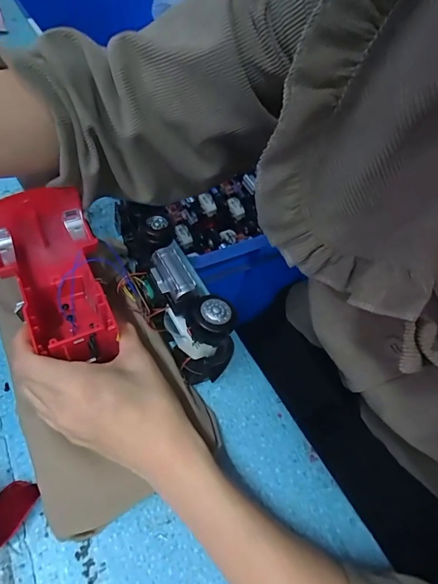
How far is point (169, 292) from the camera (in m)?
0.306
